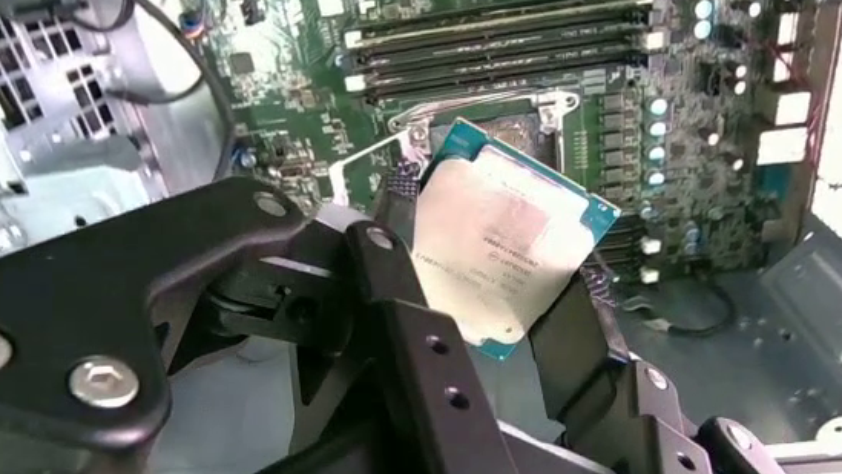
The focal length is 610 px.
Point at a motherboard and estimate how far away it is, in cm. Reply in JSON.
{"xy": [600, 49], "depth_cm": 30.8}
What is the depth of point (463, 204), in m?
0.138
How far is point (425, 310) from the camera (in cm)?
9.3
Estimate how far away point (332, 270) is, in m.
0.105
